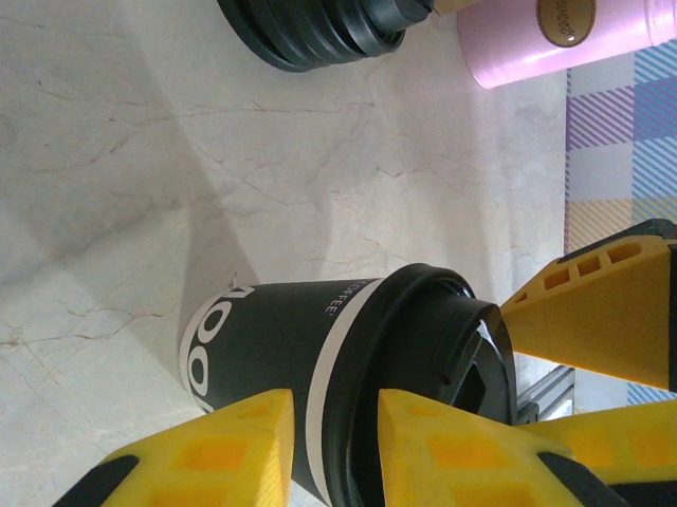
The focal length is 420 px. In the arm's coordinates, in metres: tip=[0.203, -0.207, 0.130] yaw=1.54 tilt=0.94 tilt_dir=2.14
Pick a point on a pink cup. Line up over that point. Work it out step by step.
Pink cup: at (513, 39)
Spot straight below the gripper: (124, 345)
Gap right in the image ≈ 0.289 m
Gap up in the image ≈ 0.221 m
Image right, in the arm's axes = (cos(yaw), sin(yaw)) = (cos(1.54), sin(1.54)) = (0.031, 1.000)
Image up, in the arm's axes = (-sin(yaw), cos(yaw)) = (-1.000, 0.031)
Move = gap right × image right + gap up × image up = 0.289 × (0.031, 1.000) + 0.221 × (-1.000, 0.031) = (-0.212, 0.296) m
Goal = tip + move = (0.203, -0.207) + (-0.212, 0.296) = (-0.009, 0.089) m
Distance to move = √((-0.212)² + 0.296²) = 0.364 m
Lined up already (within 0.02 m)? 0.364 ≥ 0.02, so no
